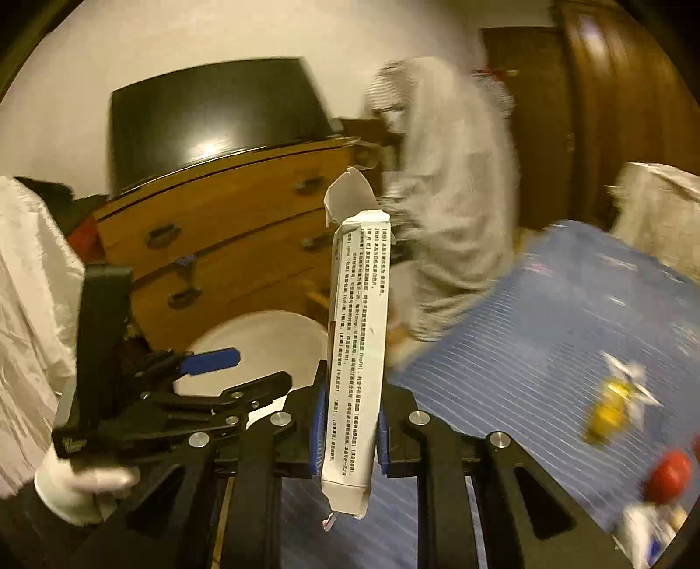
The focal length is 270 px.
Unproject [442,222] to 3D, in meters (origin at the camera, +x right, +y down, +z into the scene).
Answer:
(0.390, -0.328, 1.057)

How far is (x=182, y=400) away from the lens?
0.118m

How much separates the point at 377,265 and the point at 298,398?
5.6cm

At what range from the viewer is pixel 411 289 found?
3.578ft

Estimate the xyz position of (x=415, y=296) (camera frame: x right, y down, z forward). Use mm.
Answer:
(279, -15, 1121)

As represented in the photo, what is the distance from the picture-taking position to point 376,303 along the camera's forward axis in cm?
9.1

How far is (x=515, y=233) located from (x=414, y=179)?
117.5 cm

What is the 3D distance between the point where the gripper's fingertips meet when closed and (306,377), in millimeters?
359

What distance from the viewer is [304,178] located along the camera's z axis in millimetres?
688

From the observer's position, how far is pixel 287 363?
0.471m

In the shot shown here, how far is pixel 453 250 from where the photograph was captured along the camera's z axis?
3.556 ft

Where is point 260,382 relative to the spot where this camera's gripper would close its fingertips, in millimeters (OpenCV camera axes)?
(-54, 13, 21)

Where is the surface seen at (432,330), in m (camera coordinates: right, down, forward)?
(0.343, 0.125, 1.084)

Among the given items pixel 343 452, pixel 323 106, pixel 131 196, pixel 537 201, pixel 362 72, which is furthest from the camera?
pixel 537 201

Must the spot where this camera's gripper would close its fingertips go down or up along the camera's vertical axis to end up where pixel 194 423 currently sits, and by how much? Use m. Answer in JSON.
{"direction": "down", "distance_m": 0.023}

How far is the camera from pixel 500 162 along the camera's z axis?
128.3 cm

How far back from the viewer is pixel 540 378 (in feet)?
0.955

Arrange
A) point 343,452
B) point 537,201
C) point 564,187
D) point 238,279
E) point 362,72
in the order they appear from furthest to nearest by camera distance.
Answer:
point 537,201
point 564,187
point 362,72
point 238,279
point 343,452

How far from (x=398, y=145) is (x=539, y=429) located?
4.501ft

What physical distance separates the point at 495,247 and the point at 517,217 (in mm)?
976

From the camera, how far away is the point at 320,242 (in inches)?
31.78

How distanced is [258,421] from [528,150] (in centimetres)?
257.6

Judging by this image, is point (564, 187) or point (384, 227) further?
point (564, 187)

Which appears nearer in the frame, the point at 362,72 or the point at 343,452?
the point at 343,452

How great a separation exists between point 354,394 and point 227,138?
91.2 centimetres

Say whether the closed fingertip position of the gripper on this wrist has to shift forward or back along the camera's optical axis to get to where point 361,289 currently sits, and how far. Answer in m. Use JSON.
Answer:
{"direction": "back", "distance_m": 0.036}

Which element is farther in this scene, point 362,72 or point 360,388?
point 362,72
